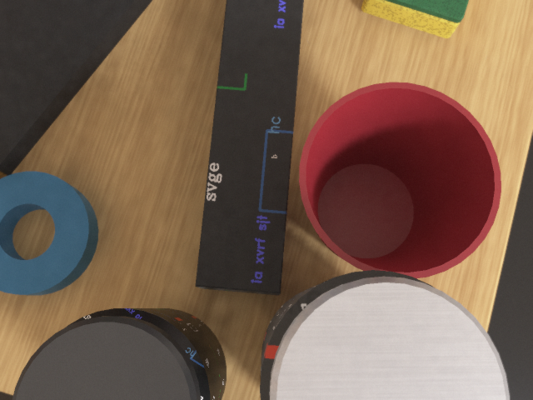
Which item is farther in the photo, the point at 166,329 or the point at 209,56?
the point at 209,56

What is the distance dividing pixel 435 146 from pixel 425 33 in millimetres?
108

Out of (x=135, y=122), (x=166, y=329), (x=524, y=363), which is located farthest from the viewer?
(x=524, y=363)

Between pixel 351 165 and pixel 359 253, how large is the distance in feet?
0.175

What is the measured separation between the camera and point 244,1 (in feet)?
1.057

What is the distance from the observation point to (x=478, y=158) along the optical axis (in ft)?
0.857

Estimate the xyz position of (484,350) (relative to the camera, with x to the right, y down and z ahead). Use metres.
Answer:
(0.067, 0.047, 0.174)

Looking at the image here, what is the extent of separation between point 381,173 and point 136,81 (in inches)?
6.41

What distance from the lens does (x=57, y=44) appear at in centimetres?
33.9

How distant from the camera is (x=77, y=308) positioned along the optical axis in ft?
1.072

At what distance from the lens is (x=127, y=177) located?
342 millimetres

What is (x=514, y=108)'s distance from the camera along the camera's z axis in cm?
35.1

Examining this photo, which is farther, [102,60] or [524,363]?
[524,363]

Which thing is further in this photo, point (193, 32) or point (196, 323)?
point (193, 32)

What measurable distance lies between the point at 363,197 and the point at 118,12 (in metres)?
0.187

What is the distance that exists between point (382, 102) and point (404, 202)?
8.5cm

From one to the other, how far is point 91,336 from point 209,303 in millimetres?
129

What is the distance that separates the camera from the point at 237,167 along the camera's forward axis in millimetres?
303

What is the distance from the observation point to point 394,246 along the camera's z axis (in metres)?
0.330

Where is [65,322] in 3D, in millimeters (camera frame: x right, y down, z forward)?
(-116, 71, 325)

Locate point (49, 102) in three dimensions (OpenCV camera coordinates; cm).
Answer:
(-12.8, -5.7, 33.2)

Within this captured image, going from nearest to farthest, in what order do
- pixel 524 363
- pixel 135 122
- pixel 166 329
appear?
pixel 166 329, pixel 135 122, pixel 524 363

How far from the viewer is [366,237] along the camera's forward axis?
1.087ft
